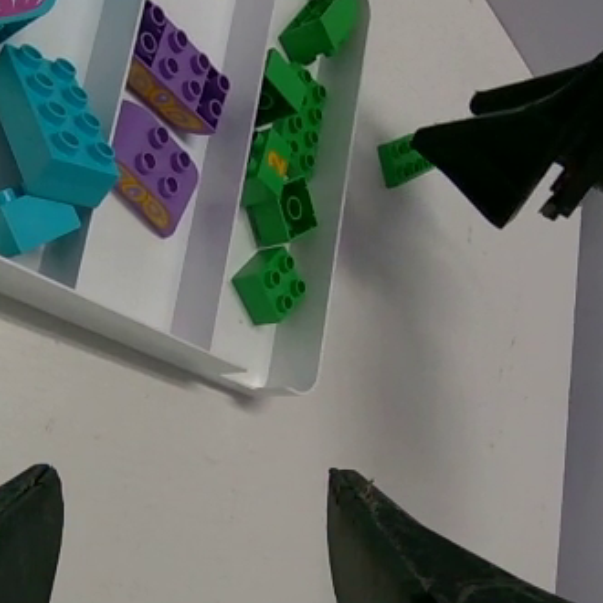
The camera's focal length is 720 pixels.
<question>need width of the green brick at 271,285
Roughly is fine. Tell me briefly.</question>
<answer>Looks like 4 cm.</answer>
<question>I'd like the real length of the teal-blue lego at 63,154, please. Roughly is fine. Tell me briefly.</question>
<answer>It's 6 cm long.</answer>
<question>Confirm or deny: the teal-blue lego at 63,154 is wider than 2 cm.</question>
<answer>Yes</answer>
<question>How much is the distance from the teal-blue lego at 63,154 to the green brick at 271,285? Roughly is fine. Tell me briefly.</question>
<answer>About 16 cm apart.</answer>
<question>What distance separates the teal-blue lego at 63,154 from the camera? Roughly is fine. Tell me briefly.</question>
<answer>That's 26 cm.</answer>
